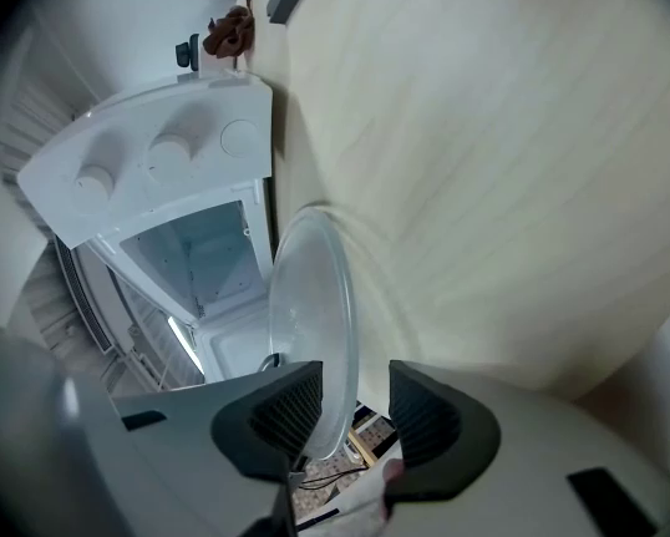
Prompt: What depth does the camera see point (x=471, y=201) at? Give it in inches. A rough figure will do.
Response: 2 inches

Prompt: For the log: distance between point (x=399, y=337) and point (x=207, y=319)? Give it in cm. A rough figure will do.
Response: 46 centimetres

